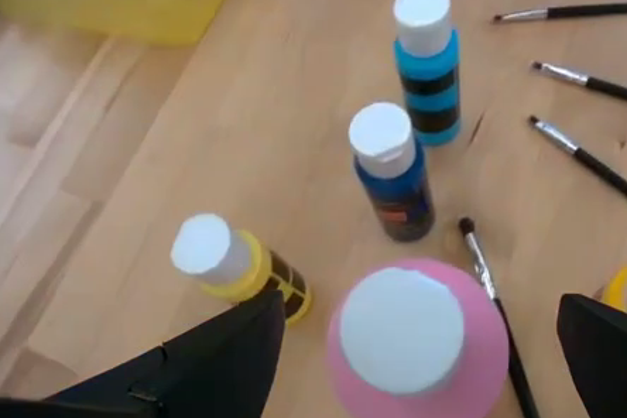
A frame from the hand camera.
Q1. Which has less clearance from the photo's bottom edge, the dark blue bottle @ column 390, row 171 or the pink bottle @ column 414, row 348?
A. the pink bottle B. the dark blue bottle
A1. A

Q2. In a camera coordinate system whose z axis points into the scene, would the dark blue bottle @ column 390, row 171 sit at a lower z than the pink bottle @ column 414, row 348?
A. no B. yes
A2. A

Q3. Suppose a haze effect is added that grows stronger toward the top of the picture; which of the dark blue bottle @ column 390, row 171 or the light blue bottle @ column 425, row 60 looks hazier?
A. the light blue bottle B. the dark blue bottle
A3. A

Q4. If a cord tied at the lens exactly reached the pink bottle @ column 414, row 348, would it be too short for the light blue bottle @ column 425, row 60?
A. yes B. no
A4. A

